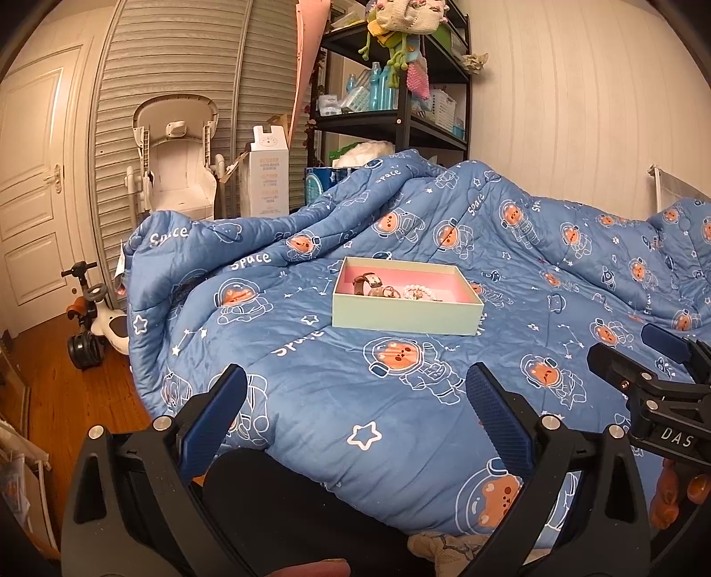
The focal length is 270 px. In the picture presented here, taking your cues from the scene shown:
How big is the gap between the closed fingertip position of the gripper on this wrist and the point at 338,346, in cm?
18.3

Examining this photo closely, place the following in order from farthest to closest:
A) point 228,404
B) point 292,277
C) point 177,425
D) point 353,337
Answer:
point 292,277, point 353,337, point 228,404, point 177,425

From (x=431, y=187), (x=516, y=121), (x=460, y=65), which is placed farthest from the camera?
(x=516, y=121)

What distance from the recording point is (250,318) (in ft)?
1.070

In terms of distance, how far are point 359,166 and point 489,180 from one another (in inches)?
18.62

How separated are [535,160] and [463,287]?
1293 mm

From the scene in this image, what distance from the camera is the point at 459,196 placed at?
58.1 cm

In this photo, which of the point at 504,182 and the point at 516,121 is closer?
the point at 504,182

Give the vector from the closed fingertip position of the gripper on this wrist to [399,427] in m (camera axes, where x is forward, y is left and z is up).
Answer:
(0.071, -0.037, -0.081)

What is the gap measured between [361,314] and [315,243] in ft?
0.812

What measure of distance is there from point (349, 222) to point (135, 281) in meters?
0.428

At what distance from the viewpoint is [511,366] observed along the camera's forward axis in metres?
0.283

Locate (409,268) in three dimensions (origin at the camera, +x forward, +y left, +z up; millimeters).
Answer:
(464, -93, 31)

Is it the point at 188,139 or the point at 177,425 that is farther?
the point at 188,139

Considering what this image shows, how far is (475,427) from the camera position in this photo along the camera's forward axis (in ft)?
0.649

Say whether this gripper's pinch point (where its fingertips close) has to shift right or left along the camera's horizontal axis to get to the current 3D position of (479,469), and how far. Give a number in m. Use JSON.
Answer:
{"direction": "right", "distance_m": 0.096}

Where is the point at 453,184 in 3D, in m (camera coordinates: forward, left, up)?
(0.585, -0.234, 0.241)

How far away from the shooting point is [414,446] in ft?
0.605

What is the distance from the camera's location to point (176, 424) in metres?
0.063

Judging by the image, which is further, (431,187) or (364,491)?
(431,187)

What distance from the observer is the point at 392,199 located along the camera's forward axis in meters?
0.659

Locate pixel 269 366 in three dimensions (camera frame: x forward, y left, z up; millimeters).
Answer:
(258, 86, -80)

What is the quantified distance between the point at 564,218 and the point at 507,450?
29.70 inches

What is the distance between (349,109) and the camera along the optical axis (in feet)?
3.156

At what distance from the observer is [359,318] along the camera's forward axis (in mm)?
342

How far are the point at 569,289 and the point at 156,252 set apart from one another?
83.6 centimetres

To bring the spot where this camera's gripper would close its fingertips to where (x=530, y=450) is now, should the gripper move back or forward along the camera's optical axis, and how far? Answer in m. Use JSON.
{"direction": "back", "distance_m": 0.075}
